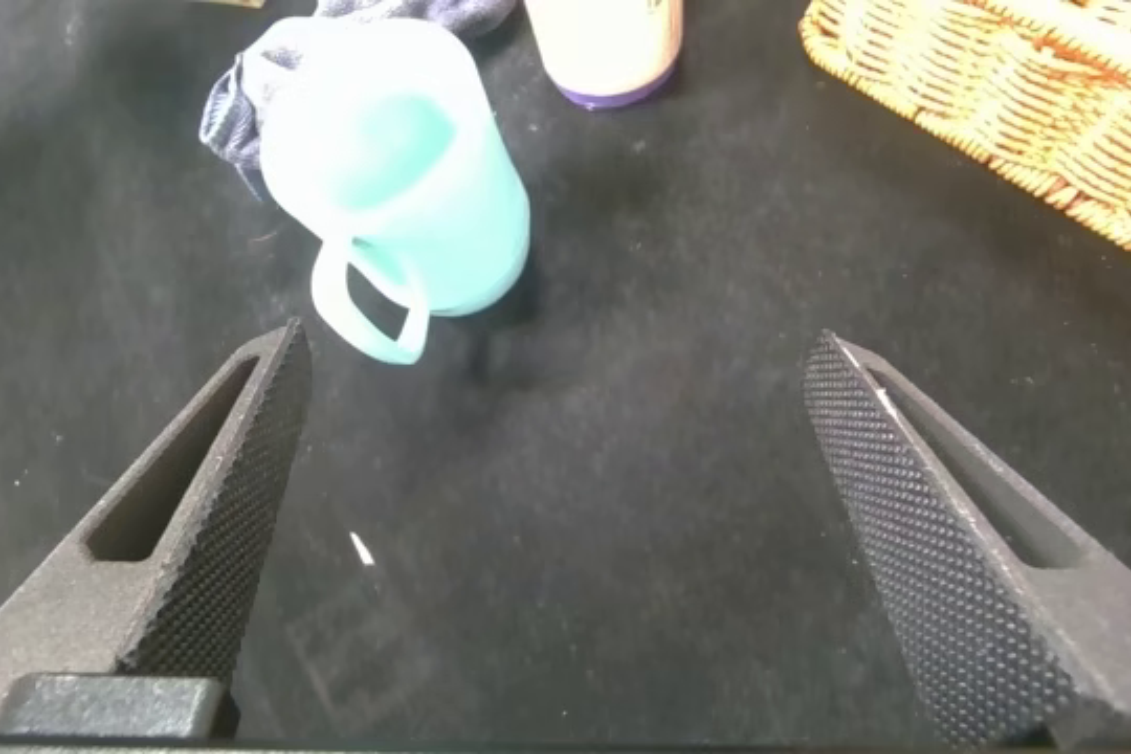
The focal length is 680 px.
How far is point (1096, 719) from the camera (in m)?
0.063
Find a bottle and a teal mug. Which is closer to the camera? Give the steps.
Bottle: at (610, 40), depth ≈ 27.4 cm
Teal mug: at (388, 166), depth ≈ 24.1 cm
Depths: 24.1 < 27.4
Closer: teal mug
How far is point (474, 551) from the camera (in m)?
0.262
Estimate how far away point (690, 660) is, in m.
0.227
